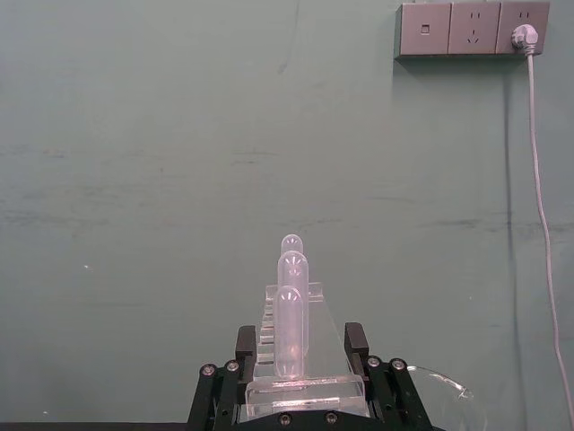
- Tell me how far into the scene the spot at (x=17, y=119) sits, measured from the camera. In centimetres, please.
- roughly 67.7 cm
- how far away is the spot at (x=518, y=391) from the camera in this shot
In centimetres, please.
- roughly 77.7 cm
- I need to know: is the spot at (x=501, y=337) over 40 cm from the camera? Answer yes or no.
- yes
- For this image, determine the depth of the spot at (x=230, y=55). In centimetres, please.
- roughly 65.0 cm
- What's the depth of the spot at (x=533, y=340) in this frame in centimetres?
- roughly 74.5 cm
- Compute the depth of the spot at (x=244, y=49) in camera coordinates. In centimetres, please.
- roughly 64.8 cm
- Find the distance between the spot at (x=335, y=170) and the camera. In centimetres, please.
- roughly 68.2 cm
